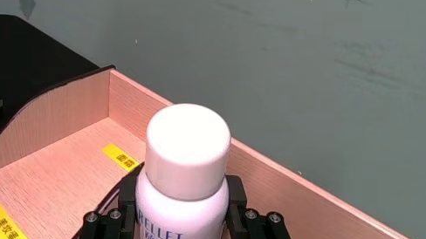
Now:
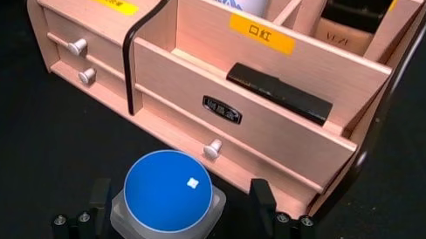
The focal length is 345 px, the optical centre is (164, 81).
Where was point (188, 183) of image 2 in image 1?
out of view
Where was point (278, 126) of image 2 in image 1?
out of view
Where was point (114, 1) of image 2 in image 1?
[9, 229]
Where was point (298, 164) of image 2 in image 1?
out of view
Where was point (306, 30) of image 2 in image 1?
out of view
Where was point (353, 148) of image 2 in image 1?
out of view
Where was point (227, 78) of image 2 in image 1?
out of view
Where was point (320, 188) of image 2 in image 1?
out of view
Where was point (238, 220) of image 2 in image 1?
out of view
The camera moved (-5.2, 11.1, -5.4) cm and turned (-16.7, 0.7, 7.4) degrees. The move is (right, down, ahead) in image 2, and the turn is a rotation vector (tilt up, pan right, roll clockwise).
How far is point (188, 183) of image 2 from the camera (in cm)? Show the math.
Same point in image 1: out of view, so can't triangulate
Depth ~ 20.8 cm
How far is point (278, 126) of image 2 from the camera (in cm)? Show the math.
Same point in image 1: out of view, so can't triangulate
Depth ~ 21.0 cm
